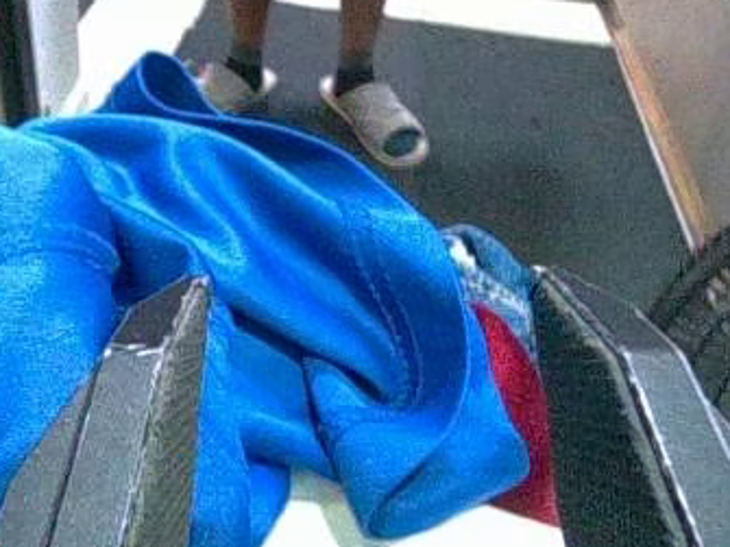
farther item, point [210, 247] vs point [103, 384]: point [210, 247]
camera depth of point [66, 277]: 15.0 centimetres
camera range to point [643, 338]: 9.3 centimetres
farther object (point [356, 171] | point [317, 397]): point [356, 171]
point [491, 393] range from camera: 20.5 centimetres
